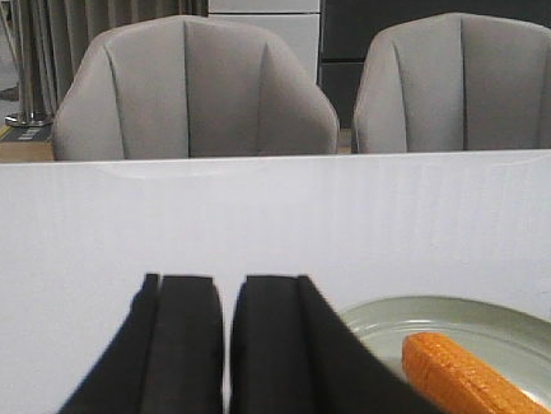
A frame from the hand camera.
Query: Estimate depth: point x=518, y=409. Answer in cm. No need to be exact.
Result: I'd estimate 34 cm.
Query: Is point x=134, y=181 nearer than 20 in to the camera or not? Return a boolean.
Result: False
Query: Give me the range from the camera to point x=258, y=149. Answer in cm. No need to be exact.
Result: Close to 114 cm.
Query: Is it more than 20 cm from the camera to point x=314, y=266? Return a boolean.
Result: True
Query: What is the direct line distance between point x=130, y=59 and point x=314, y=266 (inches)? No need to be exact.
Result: 26 in
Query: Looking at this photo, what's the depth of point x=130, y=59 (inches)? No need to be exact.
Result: Estimated at 43 in.
